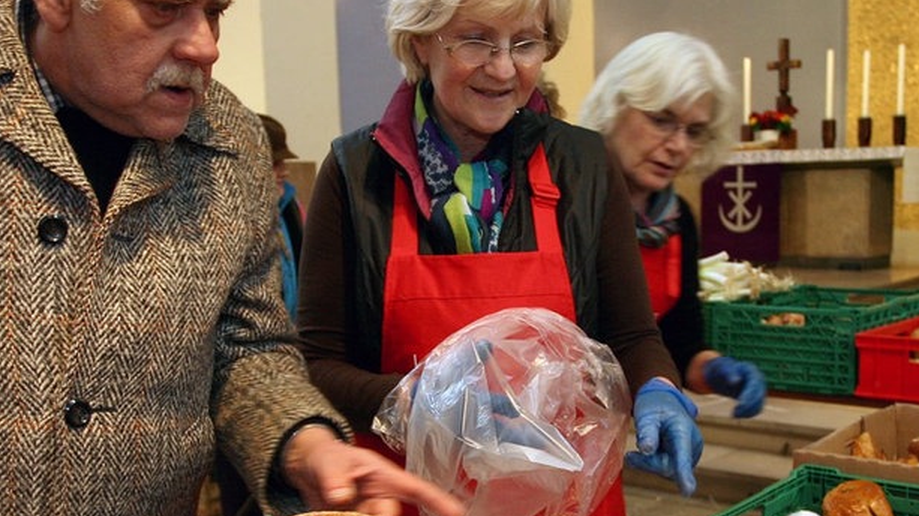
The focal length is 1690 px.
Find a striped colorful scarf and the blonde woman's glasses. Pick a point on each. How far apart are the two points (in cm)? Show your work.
Striped colorful scarf: pixel (460, 185), depth ≈ 186.0 cm
Blonde woman's glasses: pixel (490, 50), depth ≈ 178.9 cm
Difference across the image ≈ 13.9 cm
Depth difference = 186.0 − 178.9 = 7.1 cm
Distance = √(difference across the image² + depth difference²) = √(13.9² + 7.1²) = 15.6 cm
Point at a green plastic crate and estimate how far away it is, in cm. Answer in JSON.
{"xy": [811, 339], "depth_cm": 385.7}
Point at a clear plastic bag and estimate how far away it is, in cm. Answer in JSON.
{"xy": [511, 423], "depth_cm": 152.5}
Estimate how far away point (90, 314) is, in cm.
150.1
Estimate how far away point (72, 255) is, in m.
1.498
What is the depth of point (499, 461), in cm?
150.8
